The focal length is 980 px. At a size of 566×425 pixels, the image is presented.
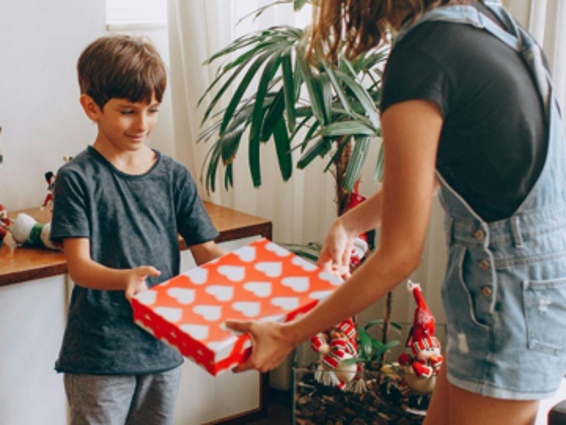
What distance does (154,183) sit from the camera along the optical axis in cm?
188

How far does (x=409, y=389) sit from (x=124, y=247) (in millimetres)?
696

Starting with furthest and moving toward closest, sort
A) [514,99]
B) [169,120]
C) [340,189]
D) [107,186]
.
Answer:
[169,120], [340,189], [107,186], [514,99]

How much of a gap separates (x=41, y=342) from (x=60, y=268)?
0.58 ft

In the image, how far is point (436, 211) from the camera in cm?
246

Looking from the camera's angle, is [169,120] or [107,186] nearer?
[107,186]

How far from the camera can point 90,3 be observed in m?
2.65

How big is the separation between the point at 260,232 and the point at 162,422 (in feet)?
2.26

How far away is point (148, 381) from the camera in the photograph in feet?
6.39

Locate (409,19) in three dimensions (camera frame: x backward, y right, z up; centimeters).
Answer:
(-133, 17, 26)

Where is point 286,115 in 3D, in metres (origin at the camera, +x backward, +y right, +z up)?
(-2.06, 0.01, 0.20)

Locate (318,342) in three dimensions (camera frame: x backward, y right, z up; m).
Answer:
(-2.09, 0.07, -0.28)

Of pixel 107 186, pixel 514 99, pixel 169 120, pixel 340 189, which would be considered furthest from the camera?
pixel 169 120

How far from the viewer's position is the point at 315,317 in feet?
4.70

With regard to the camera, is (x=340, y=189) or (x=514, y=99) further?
(x=340, y=189)

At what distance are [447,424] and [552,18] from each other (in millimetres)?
1087

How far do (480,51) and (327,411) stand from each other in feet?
3.48

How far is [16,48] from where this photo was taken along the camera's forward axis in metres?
2.52

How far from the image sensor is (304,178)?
2.79m

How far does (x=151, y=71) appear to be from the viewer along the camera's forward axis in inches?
70.7

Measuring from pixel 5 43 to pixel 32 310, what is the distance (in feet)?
2.49

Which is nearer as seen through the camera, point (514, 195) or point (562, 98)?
point (514, 195)

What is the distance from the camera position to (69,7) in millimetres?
2611
